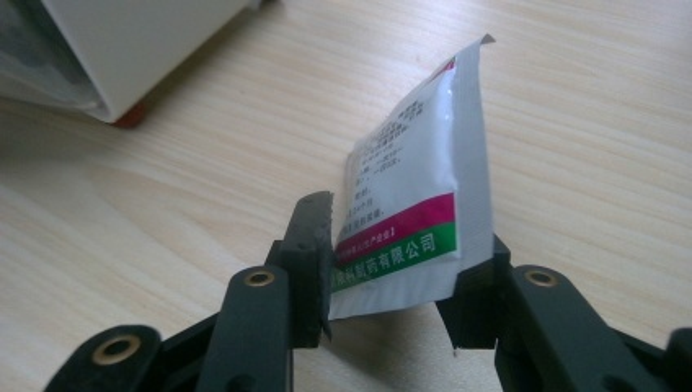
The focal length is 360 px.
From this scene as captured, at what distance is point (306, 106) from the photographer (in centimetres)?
16.5

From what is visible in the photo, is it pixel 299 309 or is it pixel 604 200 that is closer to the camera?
pixel 299 309

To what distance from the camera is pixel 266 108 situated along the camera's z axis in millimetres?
163

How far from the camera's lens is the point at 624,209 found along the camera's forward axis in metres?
0.15

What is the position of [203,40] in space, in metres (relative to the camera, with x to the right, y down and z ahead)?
(-0.063, -0.069, 0.156)

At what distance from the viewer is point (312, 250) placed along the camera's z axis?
73mm

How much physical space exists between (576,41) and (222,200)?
22.7cm

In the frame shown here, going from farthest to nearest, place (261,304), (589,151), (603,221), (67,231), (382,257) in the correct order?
(589,151)
(603,221)
(67,231)
(382,257)
(261,304)

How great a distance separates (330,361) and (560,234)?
0.328ft

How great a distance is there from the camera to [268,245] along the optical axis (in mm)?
125

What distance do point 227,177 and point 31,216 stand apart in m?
0.07

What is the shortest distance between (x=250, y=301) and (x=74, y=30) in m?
0.10

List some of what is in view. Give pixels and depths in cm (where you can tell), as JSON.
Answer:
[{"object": "small silver sachet", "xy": [412, 191]}, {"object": "white container", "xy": [144, 49], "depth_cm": 12.7}]

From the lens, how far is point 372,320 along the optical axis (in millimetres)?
114

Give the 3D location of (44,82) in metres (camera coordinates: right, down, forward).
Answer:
(-0.100, -0.038, 0.117)

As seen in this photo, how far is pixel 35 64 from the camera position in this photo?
0.11 metres

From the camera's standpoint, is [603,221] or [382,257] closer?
[382,257]

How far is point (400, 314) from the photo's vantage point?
11.5 cm
